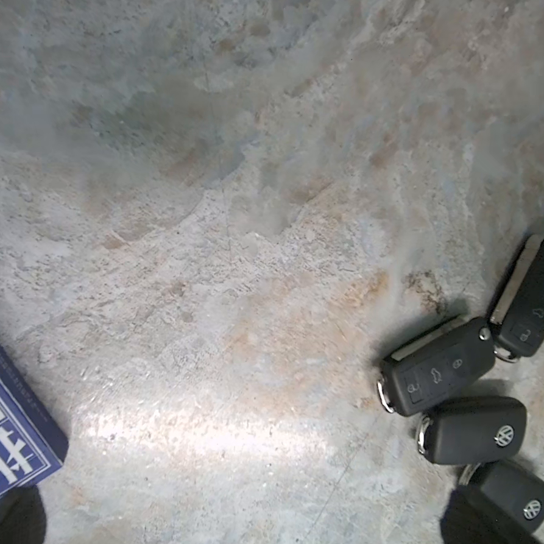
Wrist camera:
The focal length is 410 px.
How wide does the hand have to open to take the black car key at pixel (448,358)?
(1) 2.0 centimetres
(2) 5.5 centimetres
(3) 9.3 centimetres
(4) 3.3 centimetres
(4)
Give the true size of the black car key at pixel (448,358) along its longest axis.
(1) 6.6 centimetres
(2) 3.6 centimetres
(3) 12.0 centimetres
(1)
